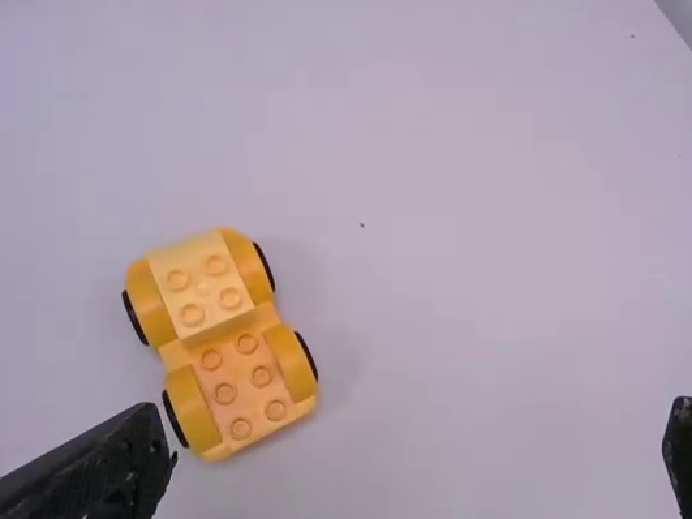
Q: In which direction and by how much should the end effector translate sideways to align with the wheel at <127, 300>?
A) right by 4.8 inches
B) left by 4.8 inches
A: B)
Q: Give the along-axis distance from the fingertip plane to the wheel at <127, 300>.
A) 4.4 inches
B) 3.1 inches
A: A)
